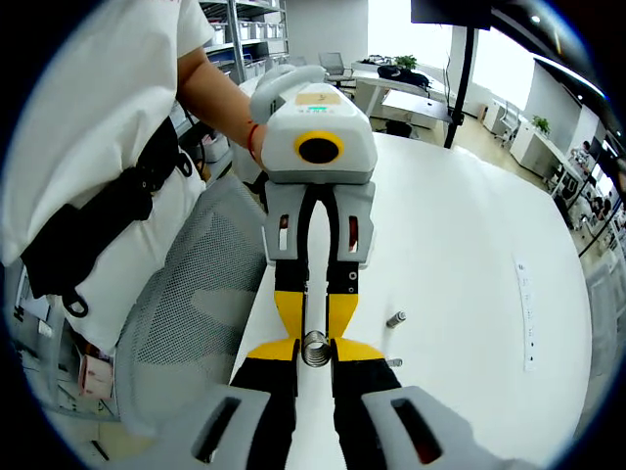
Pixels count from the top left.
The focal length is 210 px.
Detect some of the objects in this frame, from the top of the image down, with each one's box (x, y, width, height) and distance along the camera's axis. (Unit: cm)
white desk: [382, 90, 70, 33], 66.1 cm
gray mesh chair: [114, 173, 152, 264], 23.6 cm
small metal cylinder: [386, 311, 20, 17], 24.8 cm

